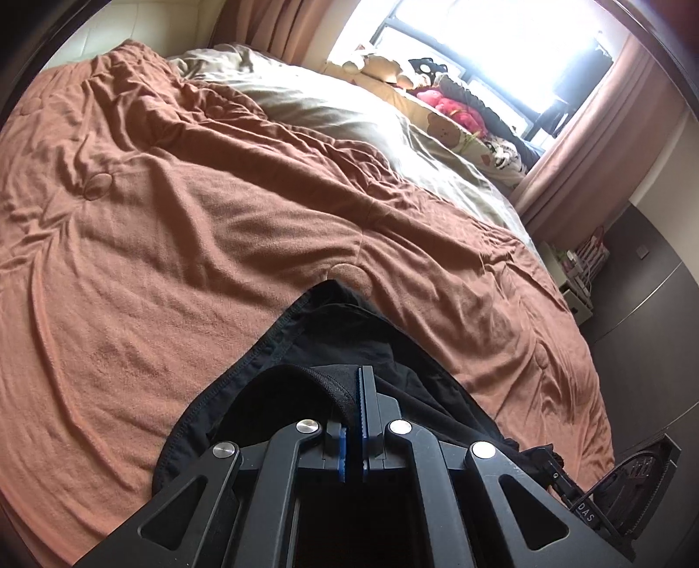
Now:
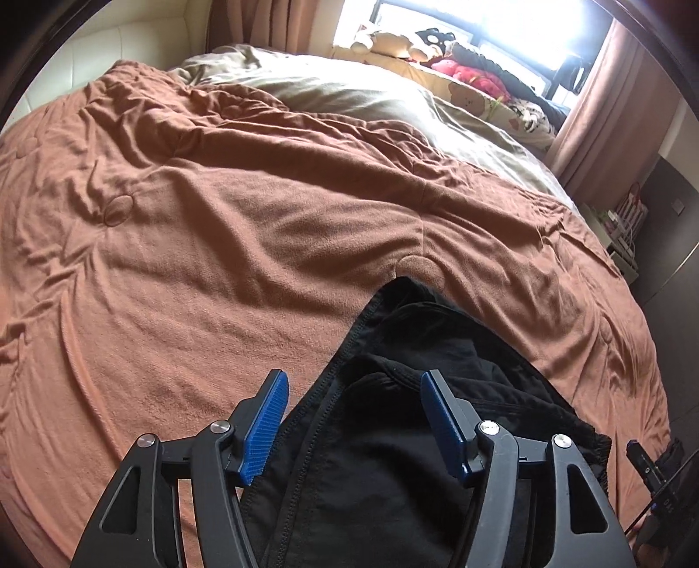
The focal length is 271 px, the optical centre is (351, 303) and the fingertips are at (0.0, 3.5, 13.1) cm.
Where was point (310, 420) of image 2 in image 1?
[230, 391]
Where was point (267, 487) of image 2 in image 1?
[185, 444]
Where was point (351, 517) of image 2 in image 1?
[251, 487]
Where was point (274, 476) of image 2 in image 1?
[192, 435]
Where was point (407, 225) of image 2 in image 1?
[346, 236]
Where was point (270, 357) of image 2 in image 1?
[204, 333]
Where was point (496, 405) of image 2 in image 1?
[409, 406]
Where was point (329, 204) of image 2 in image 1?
[279, 209]
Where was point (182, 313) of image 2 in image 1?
[137, 285]
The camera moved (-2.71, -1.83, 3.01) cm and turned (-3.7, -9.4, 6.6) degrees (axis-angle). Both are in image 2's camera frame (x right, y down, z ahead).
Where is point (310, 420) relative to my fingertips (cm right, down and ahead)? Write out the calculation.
In image 1: (230, 391)
Lens distortion: too large to triangulate
Estimated depth ≈ 18.2 cm
Right of the camera ≈ -2.9 cm
Down from the camera ≈ 8.4 cm
Offset = (right, down, depth) - fingertips = (-2.9, 8.4, 18.2) - (0.0, 3.5, 13.1) = (-2.9, 4.9, 5.1) cm
Between the fingers? no
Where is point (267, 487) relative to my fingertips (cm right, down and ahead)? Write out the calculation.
In image 1: (185, 444)
Lens distortion: large, but it mostly cancels out here
With the camera's turn undone = (185, 444) rotated by (3.7, 9.4, -6.6) degrees = (259, 427)
Parallax in y = 427 - 487 = -60 px
Pixels from centre = 427 - 303 = 124 px
Depth = (focal length * move down - pixels from centre * move ahead) / parallax = (271 * (-1.83) - 124 * 3.01) / (-60) = (-495.93 - 373.24) / (-60) = -869.17 / (-60) = 14.5 cm
Right of the camera ≈ -5.6 cm
Down from the camera ≈ 12.4 cm
Offset = (right, down, depth) - fingertips = (-5.6, 12.4, 14.5) - (0.0, 3.5, 13.1) = (-5.6, 8.9, 1.4) cm
Between the fingers? no
